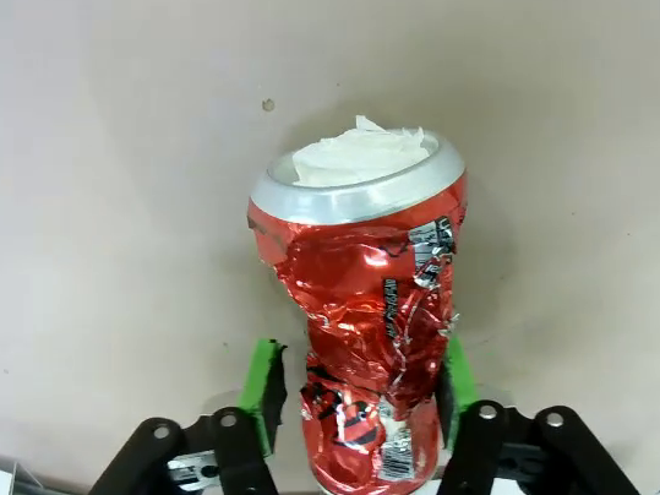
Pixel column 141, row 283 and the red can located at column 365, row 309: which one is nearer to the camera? Going with the red can located at column 365, row 309.
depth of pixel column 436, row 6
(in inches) The camera is 4.5 inches from pixel column 436, row 6.
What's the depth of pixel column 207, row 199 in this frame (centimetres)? I'd estimate 14.4 centimetres.
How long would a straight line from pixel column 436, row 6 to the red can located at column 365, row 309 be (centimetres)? 8.8 centimetres or so.
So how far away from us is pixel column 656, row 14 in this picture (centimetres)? About 10.7 centimetres from the camera.
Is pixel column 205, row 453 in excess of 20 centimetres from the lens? no
